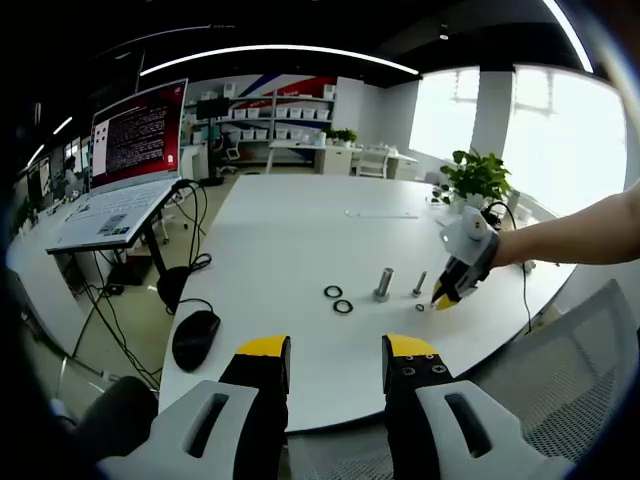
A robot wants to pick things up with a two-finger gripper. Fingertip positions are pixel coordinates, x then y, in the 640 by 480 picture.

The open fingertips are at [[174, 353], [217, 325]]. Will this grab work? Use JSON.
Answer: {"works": false, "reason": "finger_hits_object"}

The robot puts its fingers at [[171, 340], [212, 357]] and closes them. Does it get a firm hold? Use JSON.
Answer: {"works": true}

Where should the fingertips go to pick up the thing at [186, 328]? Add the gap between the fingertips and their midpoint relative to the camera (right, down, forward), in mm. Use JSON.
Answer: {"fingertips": [[171, 339], [221, 338]], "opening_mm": 90, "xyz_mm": [-208, 143, 251]}

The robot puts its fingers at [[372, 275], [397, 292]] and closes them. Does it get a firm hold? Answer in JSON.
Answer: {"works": true}

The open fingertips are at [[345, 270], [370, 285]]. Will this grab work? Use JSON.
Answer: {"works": false, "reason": "misses"}

